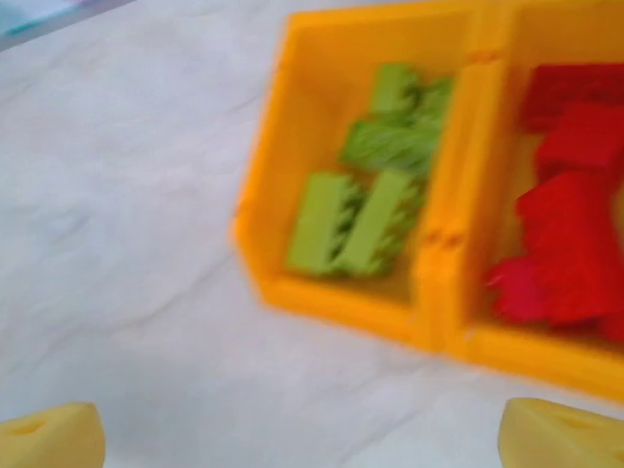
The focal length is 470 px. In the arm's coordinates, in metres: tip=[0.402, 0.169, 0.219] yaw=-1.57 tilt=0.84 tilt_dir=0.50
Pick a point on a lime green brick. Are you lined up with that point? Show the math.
Lime green brick: at (334, 198)
Spot straight below the gripper: (471, 386)
Error right in the picture ~ -0.066 m
Error up in the picture ~ 0.115 m
Picture right, in the arm's axes = (cos(yaw), sin(yaw)) = (cos(-1.57), sin(-1.57)) = (0.001, -1.000)
Picture up, in the arm's axes = (-sin(yaw), cos(yaw)) = (1.000, 0.001)
Move = error right * picture right + error up * picture up = -0.066 * (0.001, -1.000) + 0.115 * (1.000, 0.001) = (0.115, 0.066) m
New position = tip + move = (0.402, 0.169) + (0.115, 0.066) = (0.517, 0.235) m
Distance to move = sqrt(0.115**2 + 0.066**2) = 0.133 m
Lined up (within 0.02 m)? 0.133 >= 0.02, so no
